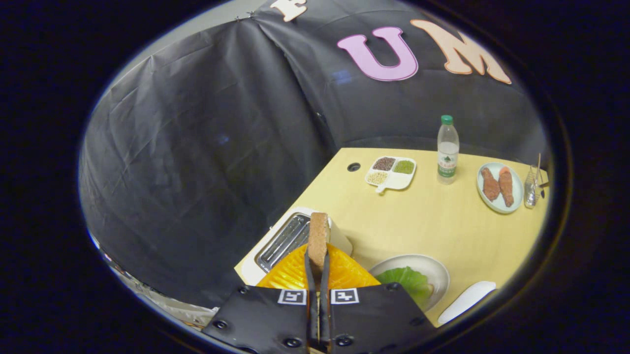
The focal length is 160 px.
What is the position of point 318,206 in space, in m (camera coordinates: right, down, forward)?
(-0.003, 0.090, 0.537)

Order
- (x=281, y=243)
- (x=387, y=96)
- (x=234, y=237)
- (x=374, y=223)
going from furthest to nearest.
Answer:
(x=234, y=237) → (x=387, y=96) → (x=374, y=223) → (x=281, y=243)

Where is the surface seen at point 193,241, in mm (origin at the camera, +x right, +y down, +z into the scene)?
(-585, 309, 534)

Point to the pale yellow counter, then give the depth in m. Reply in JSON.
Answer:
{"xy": [423, 221], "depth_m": 0.331}

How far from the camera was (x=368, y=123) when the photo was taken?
678 mm

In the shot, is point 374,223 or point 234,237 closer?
point 374,223

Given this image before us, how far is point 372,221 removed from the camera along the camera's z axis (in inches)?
15.94

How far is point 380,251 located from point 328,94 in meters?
0.767

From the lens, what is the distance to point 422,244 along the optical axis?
0.290 metres

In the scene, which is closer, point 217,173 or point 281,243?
point 281,243

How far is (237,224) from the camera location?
0.681 metres

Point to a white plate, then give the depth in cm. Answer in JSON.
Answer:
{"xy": [435, 273], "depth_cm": 20.6}

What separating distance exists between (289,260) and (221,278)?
0.918 meters

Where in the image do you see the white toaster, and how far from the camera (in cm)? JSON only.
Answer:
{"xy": [285, 241], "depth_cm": 26.6}

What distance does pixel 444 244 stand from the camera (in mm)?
257

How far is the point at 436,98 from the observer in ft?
1.228

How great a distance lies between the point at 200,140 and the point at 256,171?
1.027ft

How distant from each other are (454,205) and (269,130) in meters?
0.797

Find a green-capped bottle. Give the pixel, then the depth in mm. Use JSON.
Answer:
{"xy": [447, 150], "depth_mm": 293}

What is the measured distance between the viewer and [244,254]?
2.341ft

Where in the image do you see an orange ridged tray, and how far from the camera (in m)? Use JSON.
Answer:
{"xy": [344, 273], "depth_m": 0.089}

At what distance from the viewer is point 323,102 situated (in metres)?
0.704
